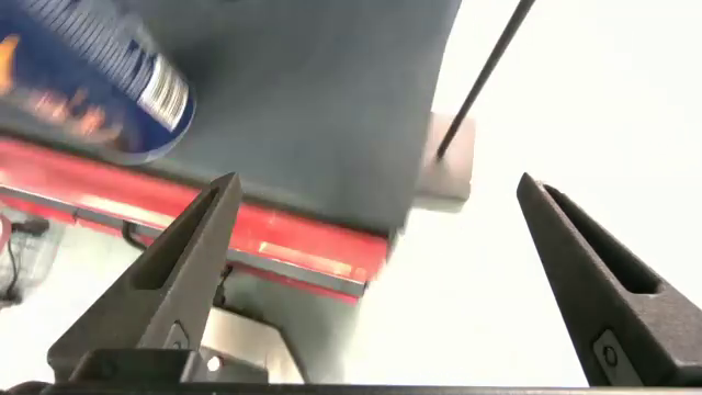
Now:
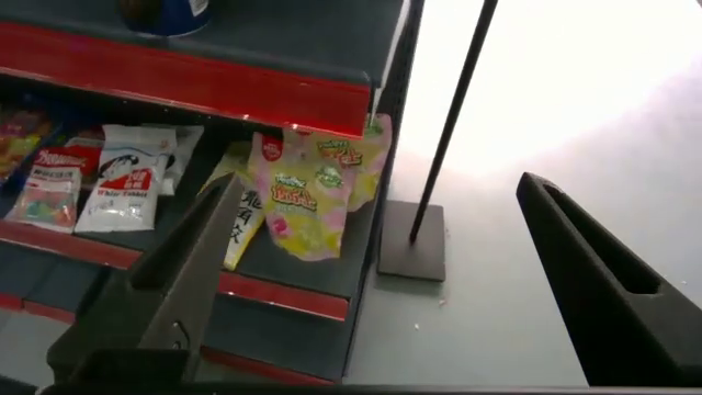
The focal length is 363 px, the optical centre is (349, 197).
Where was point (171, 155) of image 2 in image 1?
hidden
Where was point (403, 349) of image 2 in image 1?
[422, 260]
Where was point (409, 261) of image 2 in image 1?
[436, 178]
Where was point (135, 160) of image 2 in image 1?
hidden
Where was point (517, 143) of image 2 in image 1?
[577, 32]
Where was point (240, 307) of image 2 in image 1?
hidden
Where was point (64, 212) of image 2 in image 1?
hidden
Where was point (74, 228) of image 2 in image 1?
hidden
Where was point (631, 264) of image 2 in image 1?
on the gripper
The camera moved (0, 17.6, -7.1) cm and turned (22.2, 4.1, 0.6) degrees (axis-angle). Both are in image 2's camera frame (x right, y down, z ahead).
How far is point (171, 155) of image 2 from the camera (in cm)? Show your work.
Same point in image 1: hidden, so can't triangulate
Depth ≈ 70.1 cm
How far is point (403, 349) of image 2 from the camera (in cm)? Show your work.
Same point in image 1: (422, 260)
Lens distortion: small
With the camera's turn undone = (422, 260) rotated by (-22.2, -4.1, -0.6) degrees = (406, 421)
Shift in y = 421 − 349 = 72 px
Pixels from centre = 421 − 197 = 224 px
Depth = (focal length × move down − pixels from centre × move ahead) ÷ shift = (363 × 17.6 − 224 × (-7.1)) ÷ 72 = (6388.8 − (-1590.4)) ÷ 72 = 7979.2 ÷ 72 = 110.8 cm
